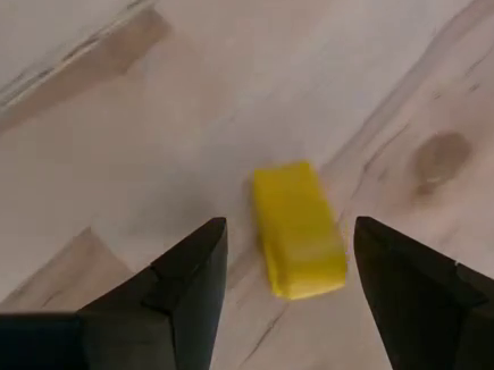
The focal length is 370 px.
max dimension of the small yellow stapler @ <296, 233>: 0.041 metres
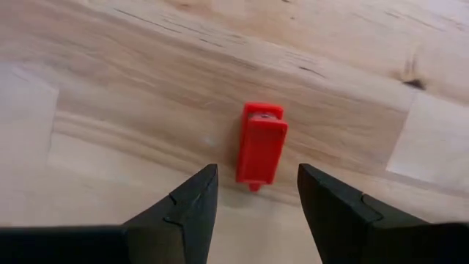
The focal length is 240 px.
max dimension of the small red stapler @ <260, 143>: 0.047 metres
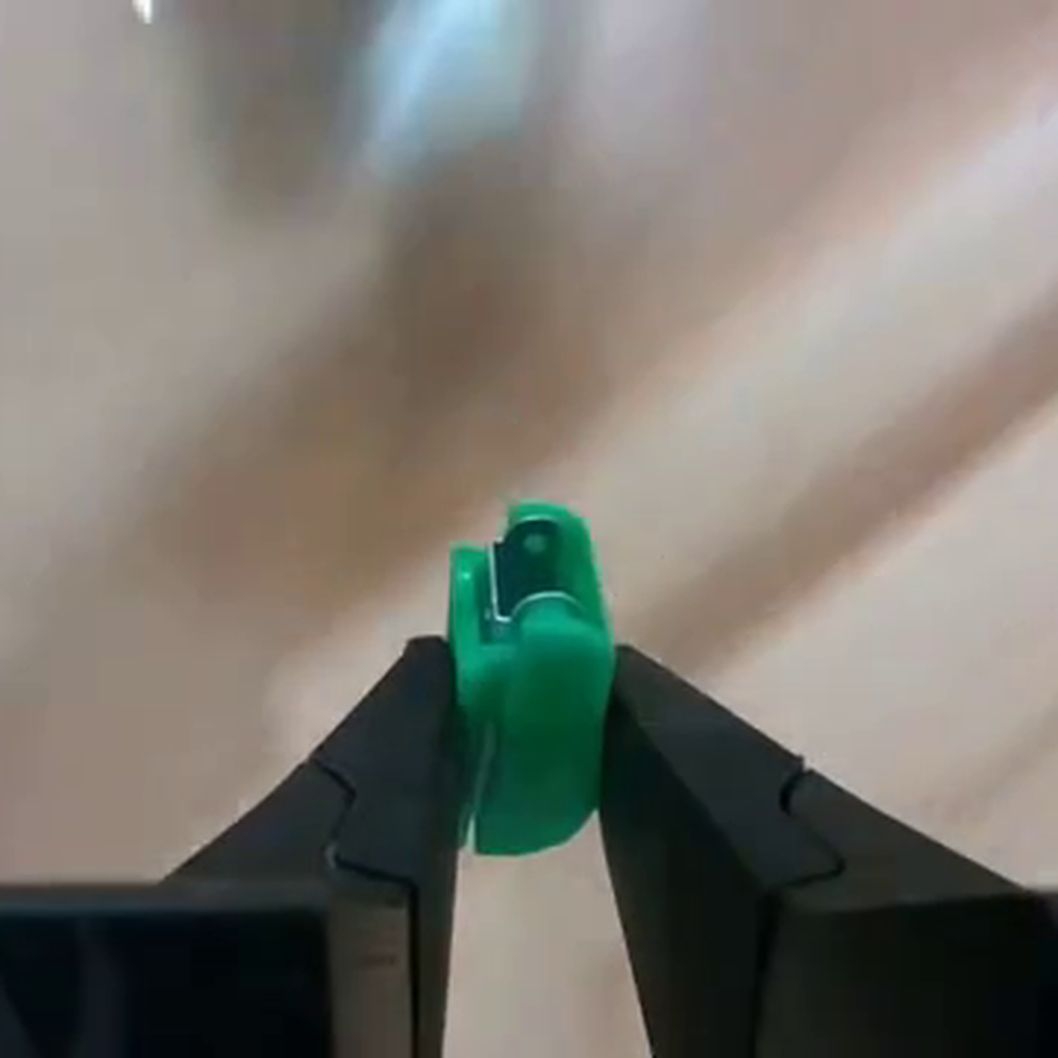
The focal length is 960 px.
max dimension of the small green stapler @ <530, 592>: 0.036 metres
